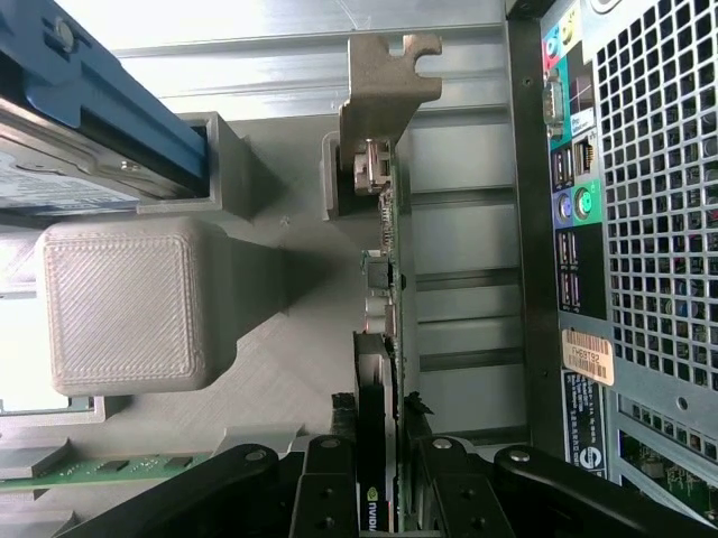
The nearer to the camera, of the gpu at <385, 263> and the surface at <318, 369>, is the gpu at <385, 263>.
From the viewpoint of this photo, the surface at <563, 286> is 0.193 meters away.
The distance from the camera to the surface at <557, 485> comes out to 0.086 meters.
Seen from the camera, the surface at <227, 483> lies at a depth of 0.085 meters.
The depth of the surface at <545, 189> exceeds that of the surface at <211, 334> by 0.125 meters.
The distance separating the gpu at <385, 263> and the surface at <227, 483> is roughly 0.076 meters.
